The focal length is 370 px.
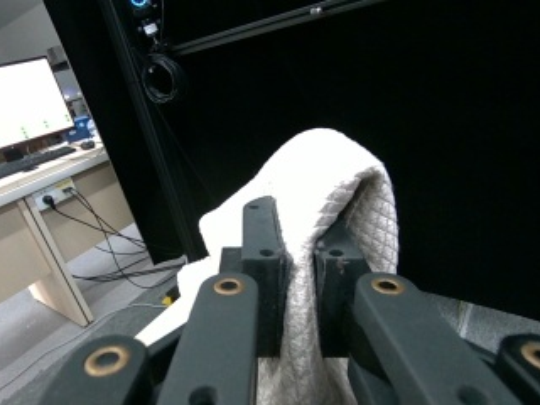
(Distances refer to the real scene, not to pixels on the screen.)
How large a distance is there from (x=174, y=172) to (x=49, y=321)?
108.9 centimetres

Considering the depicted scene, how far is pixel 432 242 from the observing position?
113.6 centimetres

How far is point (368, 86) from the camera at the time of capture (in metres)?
1.022

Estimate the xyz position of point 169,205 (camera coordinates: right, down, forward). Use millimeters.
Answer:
(-430, 11, 1552)

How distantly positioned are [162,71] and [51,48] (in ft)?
21.748

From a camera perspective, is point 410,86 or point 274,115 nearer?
point 410,86

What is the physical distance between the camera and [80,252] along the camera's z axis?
5.457 ft

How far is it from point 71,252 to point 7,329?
66.5cm

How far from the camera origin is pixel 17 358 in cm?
161.3

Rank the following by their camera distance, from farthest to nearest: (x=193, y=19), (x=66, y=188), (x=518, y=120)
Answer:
(x=66, y=188) → (x=193, y=19) → (x=518, y=120)

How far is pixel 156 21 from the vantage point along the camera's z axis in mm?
1238

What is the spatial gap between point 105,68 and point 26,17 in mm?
6942

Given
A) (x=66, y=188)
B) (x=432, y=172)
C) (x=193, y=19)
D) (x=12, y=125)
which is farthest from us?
(x=12, y=125)

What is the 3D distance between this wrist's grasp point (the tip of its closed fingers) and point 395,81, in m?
0.984

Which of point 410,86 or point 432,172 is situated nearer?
point 410,86

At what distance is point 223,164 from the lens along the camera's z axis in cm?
142.7

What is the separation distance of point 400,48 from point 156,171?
3.376 ft

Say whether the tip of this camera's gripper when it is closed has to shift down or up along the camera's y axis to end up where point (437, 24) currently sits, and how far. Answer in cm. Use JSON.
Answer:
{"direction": "up", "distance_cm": 42.9}

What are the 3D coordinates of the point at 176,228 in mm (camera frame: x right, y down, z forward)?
(-416, 116, 1610)

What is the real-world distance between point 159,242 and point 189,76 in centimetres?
75.1

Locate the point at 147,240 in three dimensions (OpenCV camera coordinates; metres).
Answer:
(-0.554, 0.172, 1.634)

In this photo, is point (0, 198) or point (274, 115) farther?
point (0, 198)

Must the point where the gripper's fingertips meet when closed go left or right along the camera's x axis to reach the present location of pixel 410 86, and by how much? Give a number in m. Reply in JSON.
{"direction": "right", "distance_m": 0.362}

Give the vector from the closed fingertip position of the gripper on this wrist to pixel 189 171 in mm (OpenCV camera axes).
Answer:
(-343, -139, 1415)

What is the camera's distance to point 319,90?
1.094 metres

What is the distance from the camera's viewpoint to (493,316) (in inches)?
45.03

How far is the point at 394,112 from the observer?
1.018m
